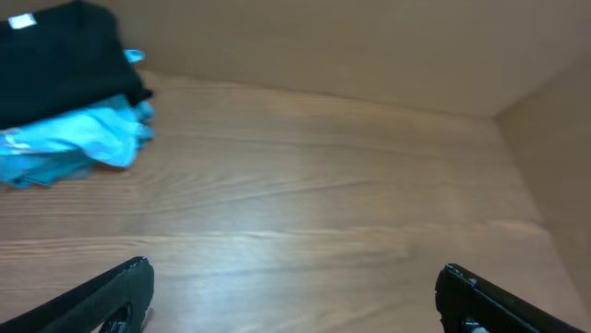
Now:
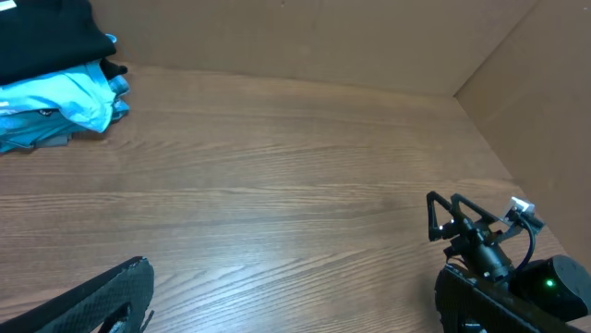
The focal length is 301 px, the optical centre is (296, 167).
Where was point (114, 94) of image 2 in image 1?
[138, 125]
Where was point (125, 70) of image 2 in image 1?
[150, 94]
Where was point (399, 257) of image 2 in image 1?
[419, 313]
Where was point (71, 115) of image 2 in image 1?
[93, 154]
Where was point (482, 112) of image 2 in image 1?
[521, 144]
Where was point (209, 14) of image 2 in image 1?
[246, 31]
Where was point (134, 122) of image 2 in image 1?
[158, 149]
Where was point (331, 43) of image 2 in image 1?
[376, 64]
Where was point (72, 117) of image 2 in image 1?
[94, 155]
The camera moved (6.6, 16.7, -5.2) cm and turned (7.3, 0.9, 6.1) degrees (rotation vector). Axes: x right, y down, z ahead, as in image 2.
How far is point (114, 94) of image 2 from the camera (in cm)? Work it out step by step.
Same point in image 1: (138, 125)
Lens distortion: small
With the camera's turn undone = (138, 125) rotated by (-7.3, -0.9, -6.1) degrees = (131, 181)
Disparity in y = 181 - 94 = 87 px
Pixels from centre = 181 - 167 = 14 px
Depth = (focal length * move down - pixels from centre * move ahead) / disparity = (301 * 16.7 - 14 * (-5.2)) / 87 = (5026.7 - (-72.8)) / 87 = 5099.5 / 87 = 58.6 cm
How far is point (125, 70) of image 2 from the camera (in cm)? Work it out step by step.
Same point in image 1: (150, 94)
Lens distortion: small
With the camera's turn undone = (150, 94) rotated by (-7.3, -0.9, -6.1) degrees = (142, 149)
Disparity in y = 149 - 70 = 79 px
Pixels from centre = 149 - 167 = -18 px
Depth = (focal length * move down - pixels from centre * move ahead) / disparity = (301 * 16.7 - (-18) * (-5.2)) / 79 = (5026.7 - 93.6) / 79 = 4933.1 / 79 = 62.4 cm
